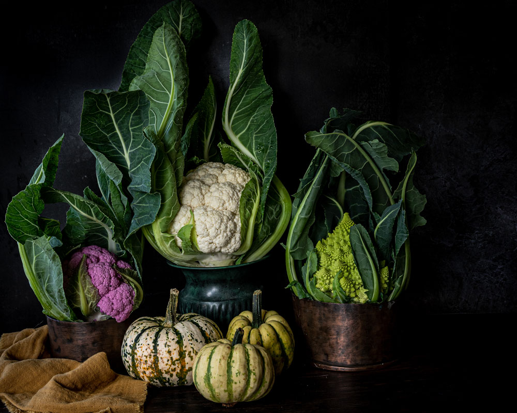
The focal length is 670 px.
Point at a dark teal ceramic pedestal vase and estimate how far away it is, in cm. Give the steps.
Position in the image: (220, 290)
Opposite edges: (178, 303), (263, 278)
Apparent size = √((263 − 178)² + (303 − 278)²) = 89 px
Actual size ≈ 14.6 cm
Distance from the camera = focal length × actual size / apparent size = 670 × 14.6 / 89 = 109.9 cm
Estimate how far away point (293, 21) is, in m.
1.21
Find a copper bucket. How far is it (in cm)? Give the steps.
Position in the image: (348, 334)
Opposite edges: (297, 322), (397, 343)
Apparent size = √((397 − 297)² + (343 − 322)²) = 102 px
Actual size ≈ 15.3 cm
Distance from the camera = focal length × actual size / apparent size = 670 × 15.3 / 102 = 100.5 cm
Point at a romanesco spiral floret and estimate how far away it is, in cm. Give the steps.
Position in the image: (339, 262)
Opposite edges: (344, 213), (353, 301)
Apparent size = √((353 − 344)² + (301 − 213)²) = 88 px
Actual size ≈ 13.4 cm
Distance from the camera = focal length × actual size / apparent size = 670 × 13.4 / 88 = 102.0 cm
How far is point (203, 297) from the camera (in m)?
1.09
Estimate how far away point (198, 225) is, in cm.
104.8
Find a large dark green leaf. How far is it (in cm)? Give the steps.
Position in the image: (251, 104)
Opposite edges: (240, 21), (261, 207)
Apparent size = √((261 − 240)² + (207 − 21)²) = 187 px
Actual size ≈ 32.1 cm
Distance from the camera = focal length × actual size / apparent size = 670 × 32.1 / 187 = 115.0 cm
